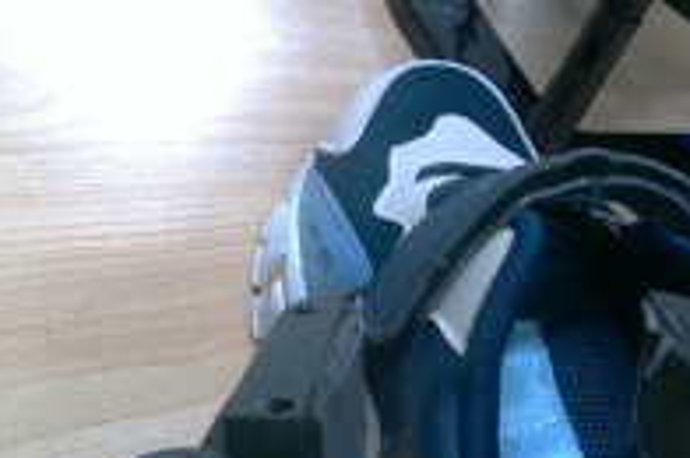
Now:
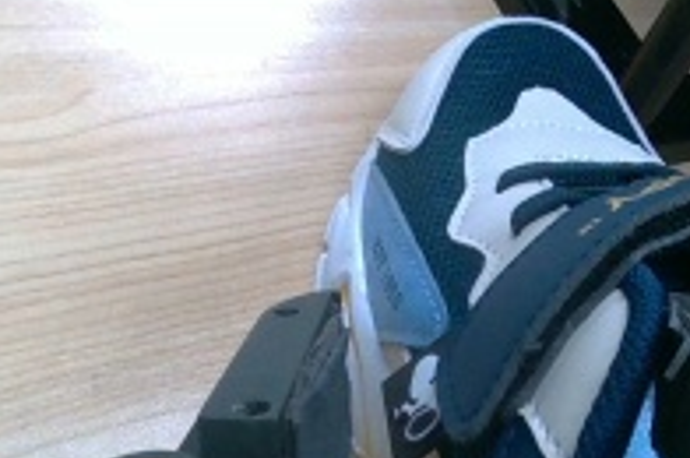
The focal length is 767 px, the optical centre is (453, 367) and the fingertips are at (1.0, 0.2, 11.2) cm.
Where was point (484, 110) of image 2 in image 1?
[406, 127]
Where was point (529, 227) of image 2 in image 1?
[441, 203]
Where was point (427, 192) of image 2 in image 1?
[357, 183]
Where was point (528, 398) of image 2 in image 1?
[437, 306]
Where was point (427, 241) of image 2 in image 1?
[356, 218]
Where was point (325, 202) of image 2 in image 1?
[263, 207]
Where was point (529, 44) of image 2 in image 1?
[445, 81]
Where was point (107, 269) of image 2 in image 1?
[64, 244]
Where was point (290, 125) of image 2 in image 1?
[234, 142]
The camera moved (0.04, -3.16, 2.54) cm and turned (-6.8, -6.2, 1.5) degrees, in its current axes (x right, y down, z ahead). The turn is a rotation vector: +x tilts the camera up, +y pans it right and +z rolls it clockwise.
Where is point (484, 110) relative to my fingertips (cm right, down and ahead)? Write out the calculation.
Same point in image 1: (406, 127)
Lens distortion: small
Without the rotation = (406, 127) rotated by (6.8, 6.2, -1.5) degrees = (481, 23)
Disparity in y = 23 - 110 = -87 px
Pixels from centre = 23 - 367 = -344 px
Depth = (focal length * move down - pixels from centre * move ahead) / disparity = (767 * (-3.16) - (-344) * 2.54) / (-87) = (-2423.72 - (-873.76)) / (-87) = -1549.96 / (-87) = 17.8 cm
Right of the camera = (x - centre x) * depth / focal length = (484 - 453) * 17.8 / 767 = 0.7 cm
Down from the camera = (y - centre y) * depth / focal length = (110 - 367) * 17.8 / 767 = -6.0 cm
Offset = (right, down, depth) - fingertips = (0.7, -6.0, 17.8) - (1.0, 0.2, 11.2) = (-0.3, -6.2, 6.6) cm
Between the fingers? no
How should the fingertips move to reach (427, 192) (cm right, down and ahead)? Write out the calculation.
Same point in image 1: (357, 183)
Lens distortion: small
Without the rotation = (357, 183) rotated by (6.8, 6.2, -1.5) degrees = (433, 87)
Disparity in y = 87 - 192 = -105 px
Pixels from centre = 87 - 367 = -280 px
Depth = (focal length * move down - pixels from centre * move ahead) / disparity = (767 * (-3.16) - (-280) * 2.54) / (-105) = (-2423.72 - (-711.2)) / (-105) = -1712.52 / (-105) = 16.3 cm
Right of the camera = (x - centre x) * depth / focal length = (427 - 453) * 16.3 / 767 = -0.6 cm
Down from the camera = (y - centre y) * depth / focal length = (192 - 367) * 16.3 / 767 = -3.7 cm
Offset = (right, down, depth) - fingertips = (-0.6, -3.7, 16.3) - (1.0, 0.2, 11.2) = (-1.6, -3.9, 5.1) cm
Between the fingers? no
